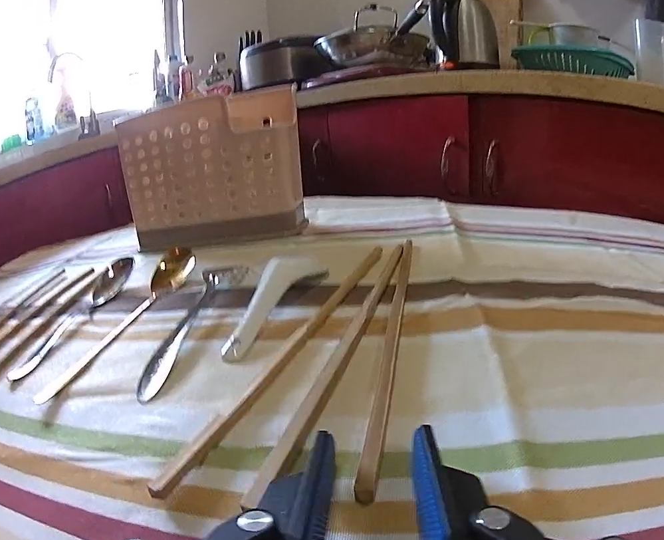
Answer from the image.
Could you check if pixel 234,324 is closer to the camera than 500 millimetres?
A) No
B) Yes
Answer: B
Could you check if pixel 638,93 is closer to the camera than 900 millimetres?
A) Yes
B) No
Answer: A
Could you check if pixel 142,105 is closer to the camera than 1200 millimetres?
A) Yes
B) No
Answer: B
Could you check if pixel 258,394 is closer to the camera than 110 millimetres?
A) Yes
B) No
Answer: B
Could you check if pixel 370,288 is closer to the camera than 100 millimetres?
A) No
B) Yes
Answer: A
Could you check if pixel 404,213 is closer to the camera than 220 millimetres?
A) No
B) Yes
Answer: A
